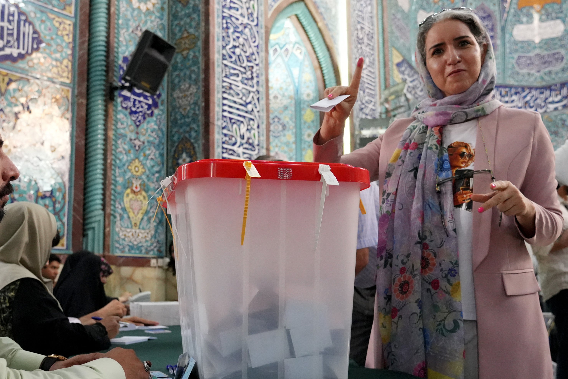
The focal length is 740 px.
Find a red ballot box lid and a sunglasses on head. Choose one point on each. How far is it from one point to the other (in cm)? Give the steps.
Red ballot box lid: pixel (269, 170), depth: about 146.3 cm
Sunglasses on head: pixel (444, 10), depth: about 199.0 cm
Gap in the image plane: about 68.4 cm
Depth gap = 199.0 - 146.3 = 52.7 cm
Straight-line distance = sqrt(gap in the image plane^2 + depth gap^2) = sqrt(68.4^2 + 52.7^2) = 86.3 cm
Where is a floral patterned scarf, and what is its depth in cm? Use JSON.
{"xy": [426, 237], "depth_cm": 183.3}
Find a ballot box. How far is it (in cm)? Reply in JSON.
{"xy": [265, 269], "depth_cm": 146.1}
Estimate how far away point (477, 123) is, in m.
1.85
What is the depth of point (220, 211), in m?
1.46
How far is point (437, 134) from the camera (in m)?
1.91
